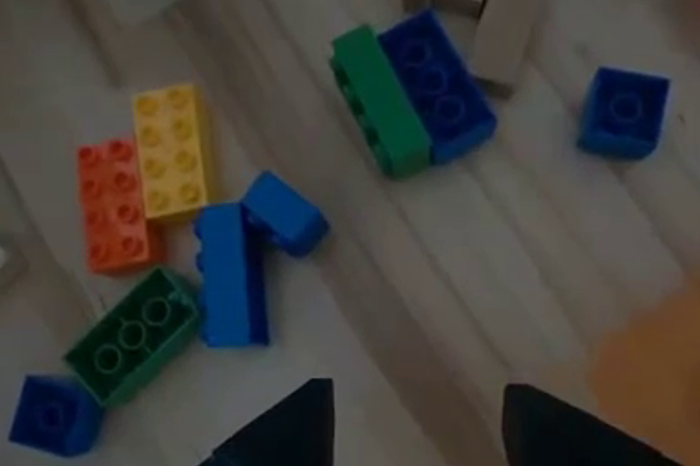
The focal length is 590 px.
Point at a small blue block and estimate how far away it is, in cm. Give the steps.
Location: (625, 105)
Edges: (615, 155), (632, 71)
Size in the image = sqrt((632 - 615)**2 + (155 - 71)**2) = 86 px
True size ~ 3.7 cm
Depth = focal length * true size / size in the image = 590 * 3.7 / 86 = 25.4 cm
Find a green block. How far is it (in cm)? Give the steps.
Location: (366, 75)
Edges: (345, 36), (415, 172)
Size in the image = sqrt((415 - 345)**2 + (172 - 36)**2) = 153 px
True size ~ 6.9 cm
Depth = focal length * true size / size in the image = 590 * 6.9 / 153 = 26.6 cm
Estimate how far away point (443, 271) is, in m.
0.285
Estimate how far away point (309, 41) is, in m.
0.305
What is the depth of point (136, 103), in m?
0.288
